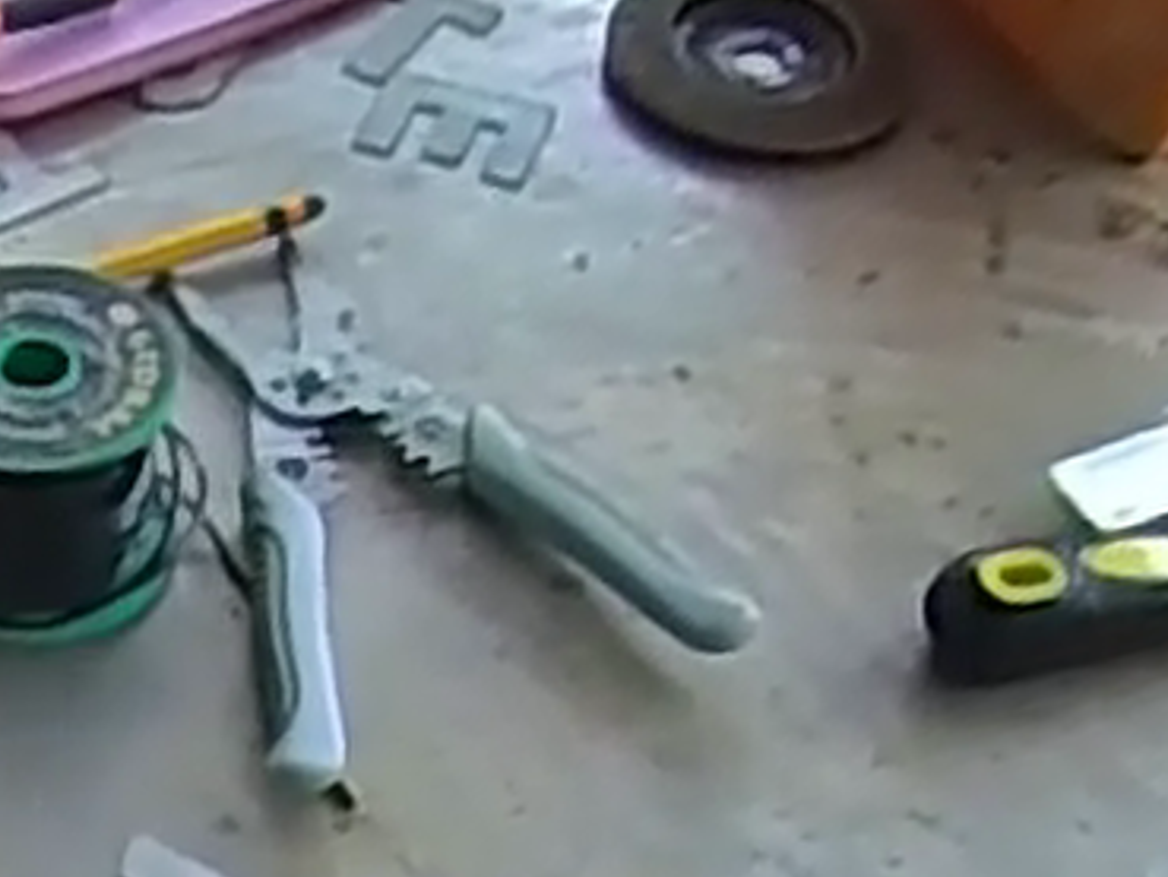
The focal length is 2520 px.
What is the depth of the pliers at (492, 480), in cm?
66.4
